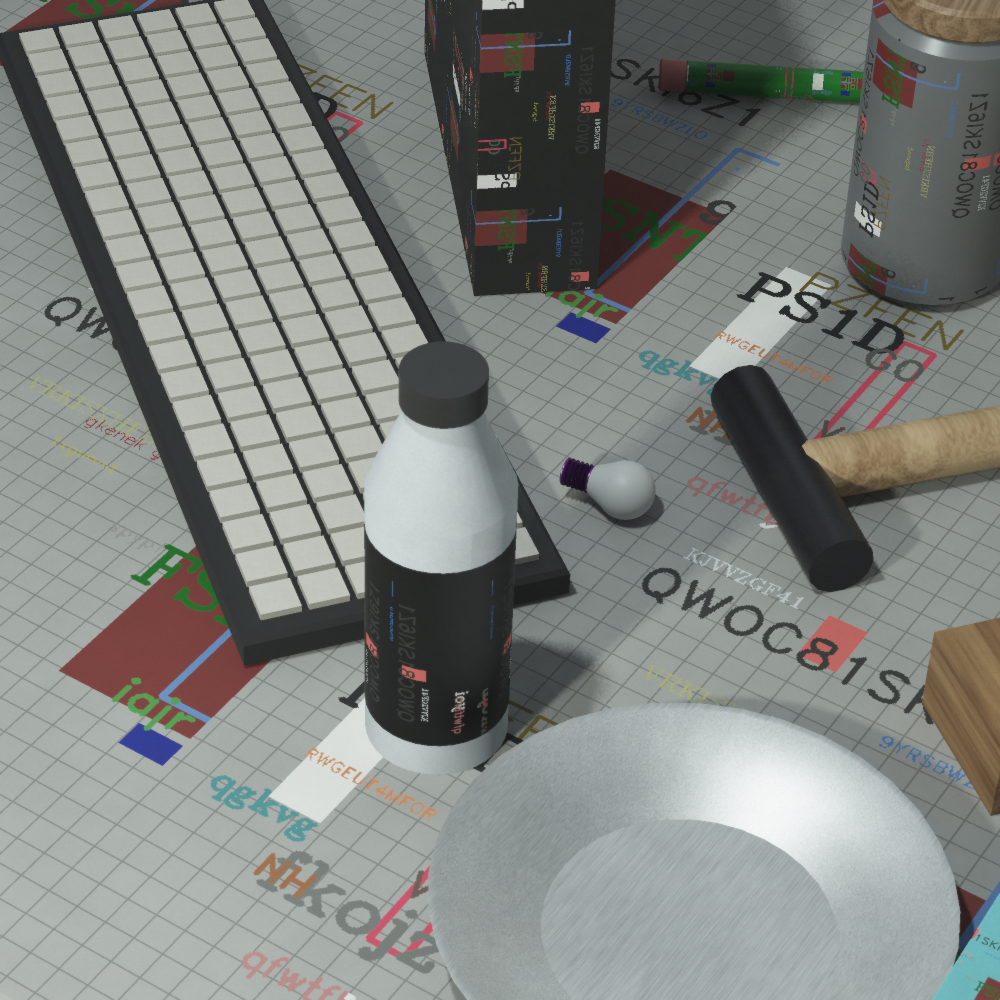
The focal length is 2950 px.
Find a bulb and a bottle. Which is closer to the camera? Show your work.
Bulb: pixel (612, 486), depth ~ 115.9 cm
Bottle: pixel (439, 570), depth ~ 100.0 cm
Depths: 100.0 < 115.9
Closer: bottle
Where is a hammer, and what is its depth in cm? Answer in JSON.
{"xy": [840, 468], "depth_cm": 116.9}
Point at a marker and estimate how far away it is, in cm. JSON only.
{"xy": [760, 80], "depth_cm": 139.0}
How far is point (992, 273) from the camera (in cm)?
127.7
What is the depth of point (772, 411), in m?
1.19
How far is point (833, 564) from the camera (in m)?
1.14
